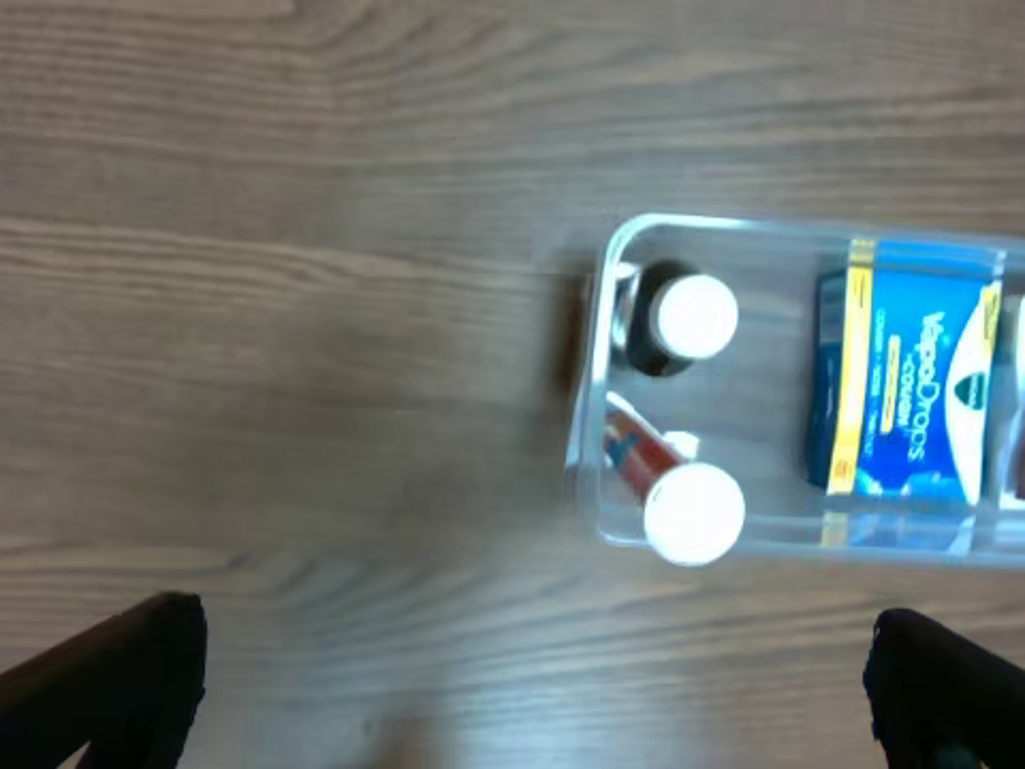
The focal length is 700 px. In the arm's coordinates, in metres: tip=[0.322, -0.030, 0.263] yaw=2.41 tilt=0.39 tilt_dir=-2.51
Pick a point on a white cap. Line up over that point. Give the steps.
White cap: at (695, 503)
Where the gripper would land: (489, 410)
Error right in the picture: about 0.066 m
Error up in the picture: about -0.015 m
Picture right, in the arm's axes = (cos(yaw), sin(yaw)) = (cos(2.41), sin(2.41)) = (-0.744, 0.668)
Picture up, in the arm's axes = (-sin(yaw), cos(yaw)) = (-0.668, -0.744)
Move = error right * picture right + error up * picture up = 0.066 * (-0.744, 0.668) + (-0.015) * (-0.668, -0.744) = (-0.039, 0.055) m
Goal = tip + move = (0.322, -0.030) + (-0.039, 0.055) = (0.283, 0.025) m
Length of the move = sqrt((-0.039)^2 + 0.055^2) = 0.067 m
Already lined up (within 0.02 m)? 0.067 >= 0.02, so no
